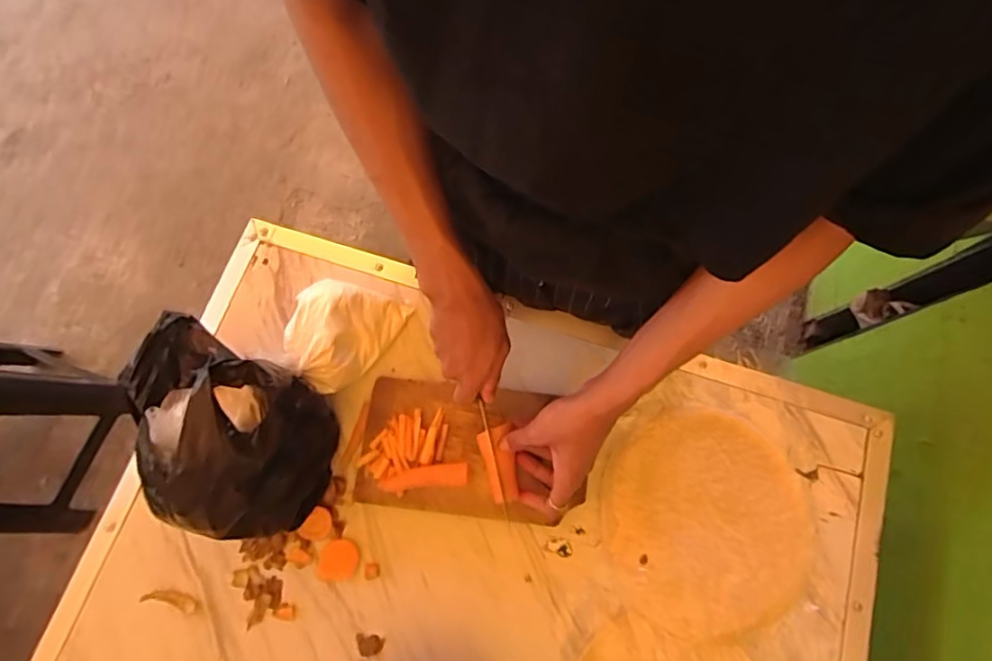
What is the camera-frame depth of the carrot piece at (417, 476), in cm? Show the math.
Opposite edges: (378, 483), (468, 472)
Physical span across the line of sight ≈ 9.4 cm
Span in the image = √((468 - 378)² + (483 - 472)²) = 91 px
Focal length ≈ 570 px
Depth = focal length × physical span / span in the image = 570 × 9.4 / 91 = 58.9 cm
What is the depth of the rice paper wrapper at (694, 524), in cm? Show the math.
Opposite edges: (708, 408), (708, 642)
Physical span across the line of sight ≈ 24.7 cm
Span in the image = 642 - 408 = 234 px
Depth = focal length × physical span / span in the image = 570 × 24.7 / 234 = 60.2 cm
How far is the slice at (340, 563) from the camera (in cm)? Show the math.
Opposite edges: (337, 538), (337, 582)
Physical span across the line of sight ≈ 4.6 cm
Span in the image = 582 - 538 = 44 px
Depth = focal length × physical span / span in the image = 570 × 4.6 / 44 = 59.6 cm
